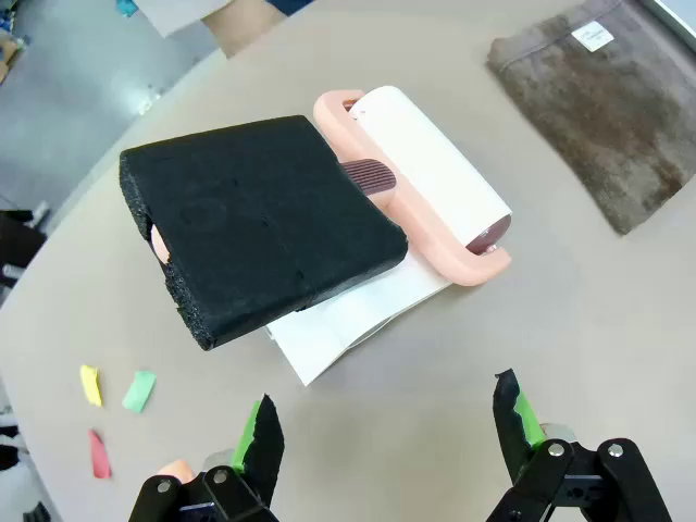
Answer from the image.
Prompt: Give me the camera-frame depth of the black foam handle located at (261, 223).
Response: 5.2 inches

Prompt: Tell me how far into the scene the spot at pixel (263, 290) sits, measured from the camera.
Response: 4.7 inches

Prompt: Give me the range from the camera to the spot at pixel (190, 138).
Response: 5.5 inches

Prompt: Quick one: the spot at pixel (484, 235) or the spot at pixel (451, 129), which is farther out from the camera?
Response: The spot at pixel (451, 129)

